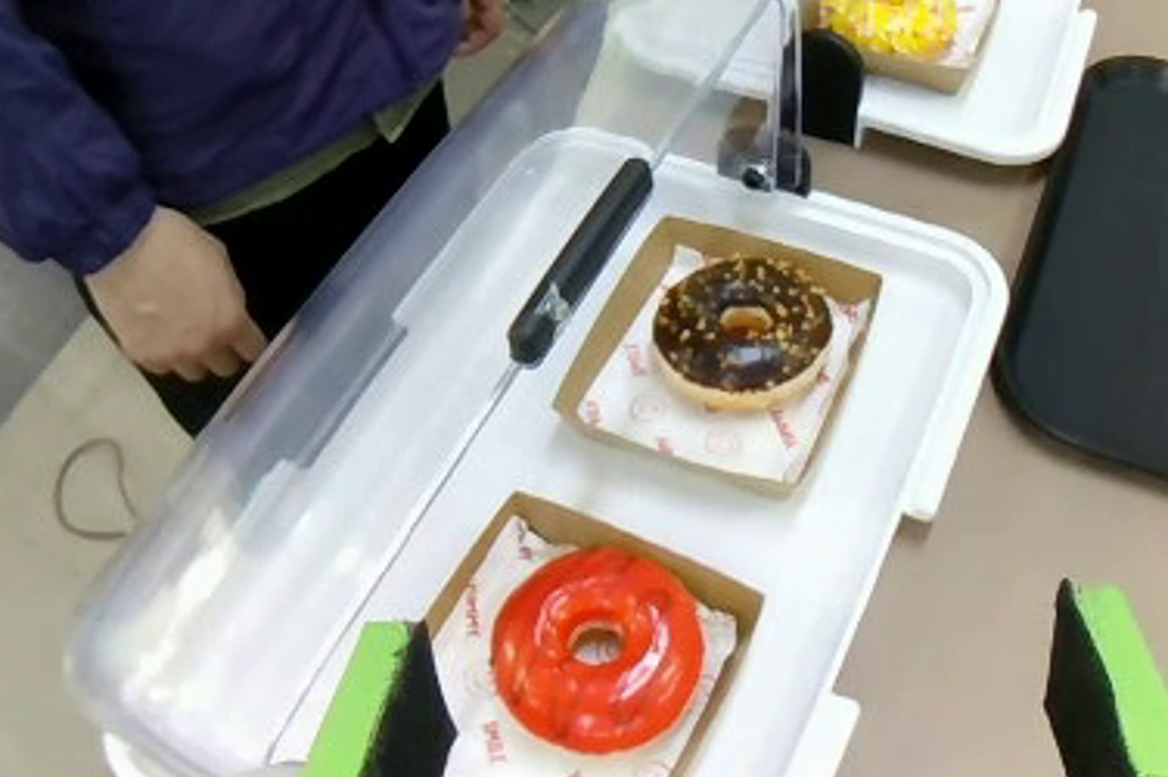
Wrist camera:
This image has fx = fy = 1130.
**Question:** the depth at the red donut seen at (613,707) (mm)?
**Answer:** 442 millimeters

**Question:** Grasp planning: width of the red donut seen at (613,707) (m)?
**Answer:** 0.088 meters

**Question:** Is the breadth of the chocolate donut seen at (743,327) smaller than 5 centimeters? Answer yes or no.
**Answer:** no

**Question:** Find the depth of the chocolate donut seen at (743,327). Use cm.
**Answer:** 58.3 centimeters

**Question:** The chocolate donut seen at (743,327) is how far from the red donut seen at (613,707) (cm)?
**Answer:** 21.6 centimeters

